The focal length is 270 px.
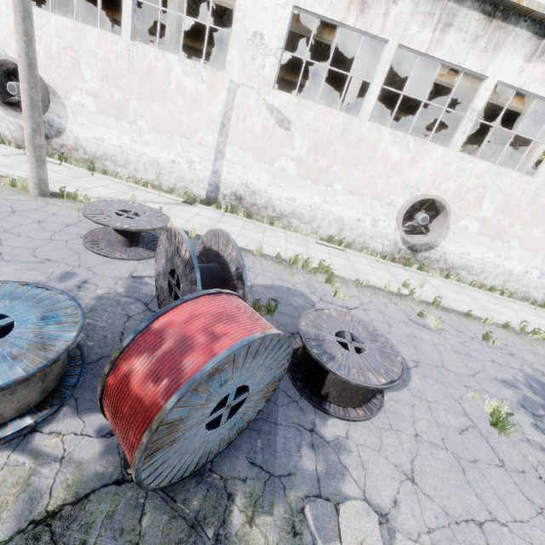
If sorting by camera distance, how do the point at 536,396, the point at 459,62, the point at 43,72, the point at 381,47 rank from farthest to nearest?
1. the point at 381,47
2. the point at 43,72
3. the point at 459,62
4. the point at 536,396

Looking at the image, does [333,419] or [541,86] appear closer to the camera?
[333,419]

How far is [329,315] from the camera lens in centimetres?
582

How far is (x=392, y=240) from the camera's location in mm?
13375

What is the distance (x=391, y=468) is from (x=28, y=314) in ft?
18.5

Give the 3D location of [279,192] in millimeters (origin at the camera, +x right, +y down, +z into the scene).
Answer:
(337, -3744, 12680)

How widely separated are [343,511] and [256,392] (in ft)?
5.93

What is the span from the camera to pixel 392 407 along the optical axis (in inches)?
207

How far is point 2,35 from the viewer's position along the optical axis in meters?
10.7

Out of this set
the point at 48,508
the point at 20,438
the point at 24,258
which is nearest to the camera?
the point at 48,508

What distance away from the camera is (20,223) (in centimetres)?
712

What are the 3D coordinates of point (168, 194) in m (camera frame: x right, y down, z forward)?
(-4.75, -3.55, 12.40)

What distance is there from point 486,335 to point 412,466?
6753 mm

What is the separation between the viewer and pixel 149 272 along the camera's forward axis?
22.3 ft

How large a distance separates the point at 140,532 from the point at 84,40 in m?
15.3

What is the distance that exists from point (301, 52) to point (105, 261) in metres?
23.7

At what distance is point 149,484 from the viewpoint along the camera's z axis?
2.67 metres

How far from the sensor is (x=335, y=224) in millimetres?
13195

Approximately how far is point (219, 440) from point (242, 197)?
11057 mm

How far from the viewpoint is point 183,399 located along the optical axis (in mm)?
2334

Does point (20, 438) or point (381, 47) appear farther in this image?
point (381, 47)

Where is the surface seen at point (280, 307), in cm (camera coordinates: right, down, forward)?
(21, 93, 717)

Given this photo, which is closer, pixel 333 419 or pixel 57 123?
pixel 333 419
